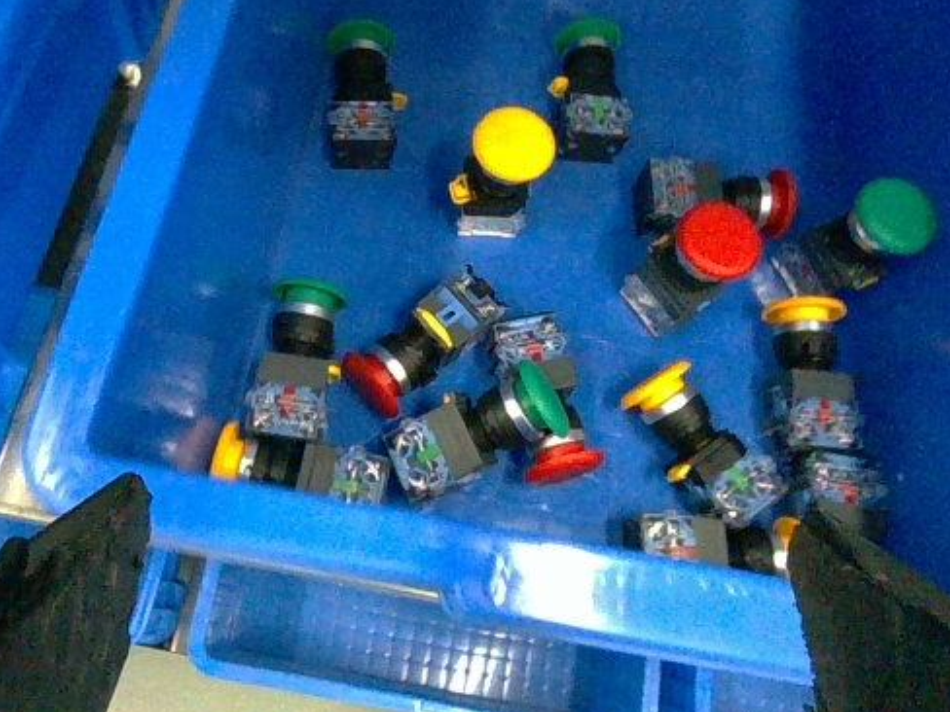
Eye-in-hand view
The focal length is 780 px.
- fingertips past the yellow button near (511,144) after moving the gripper 10 cm forward? True or false?
- False
- Moving left or right — which one takes the gripper toward the red button near (719,246)?
- Right
- Which lateral direction should the end effector move to line up with the yellow button near (511,144)?
- Right
